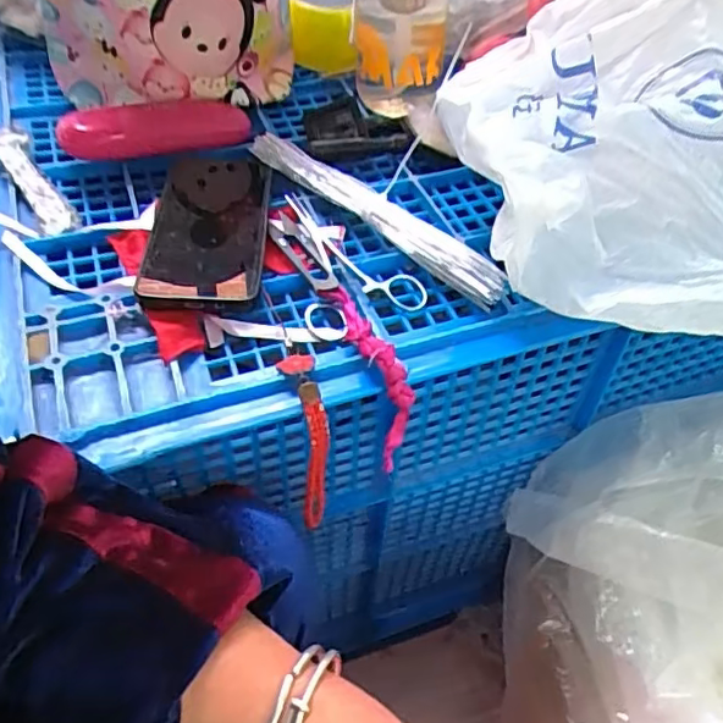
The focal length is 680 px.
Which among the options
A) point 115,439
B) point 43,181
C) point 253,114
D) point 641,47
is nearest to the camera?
point 115,439

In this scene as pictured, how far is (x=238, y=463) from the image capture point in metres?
0.45

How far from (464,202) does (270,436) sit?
26.0 cm

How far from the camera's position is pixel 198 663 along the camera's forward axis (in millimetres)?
288

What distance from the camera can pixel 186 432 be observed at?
1.276 ft

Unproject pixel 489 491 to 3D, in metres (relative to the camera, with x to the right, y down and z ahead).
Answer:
(0.117, 0.120, 0.625)

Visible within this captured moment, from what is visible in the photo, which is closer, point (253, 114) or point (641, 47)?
point (641, 47)

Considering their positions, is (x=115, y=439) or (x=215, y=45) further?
(x=215, y=45)

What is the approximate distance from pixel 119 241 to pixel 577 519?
0.39m

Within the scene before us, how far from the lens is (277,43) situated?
60.1 centimetres

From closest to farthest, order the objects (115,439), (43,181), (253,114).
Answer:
(115,439)
(43,181)
(253,114)

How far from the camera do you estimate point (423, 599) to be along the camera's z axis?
781 millimetres

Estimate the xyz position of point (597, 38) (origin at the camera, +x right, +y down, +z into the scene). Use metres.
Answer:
(0.156, -0.213, 0.448)

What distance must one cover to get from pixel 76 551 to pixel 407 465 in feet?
0.90

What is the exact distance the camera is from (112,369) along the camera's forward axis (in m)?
0.41

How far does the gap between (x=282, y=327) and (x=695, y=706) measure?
1.204 ft

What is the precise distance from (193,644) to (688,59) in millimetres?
443

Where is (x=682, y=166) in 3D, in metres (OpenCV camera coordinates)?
(0.200, -0.121, 0.423)

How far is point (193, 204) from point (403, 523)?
34.9cm

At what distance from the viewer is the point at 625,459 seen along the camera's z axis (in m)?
0.52

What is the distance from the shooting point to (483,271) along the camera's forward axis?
17.58 inches

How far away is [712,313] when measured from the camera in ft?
1.41

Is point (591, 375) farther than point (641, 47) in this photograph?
Yes
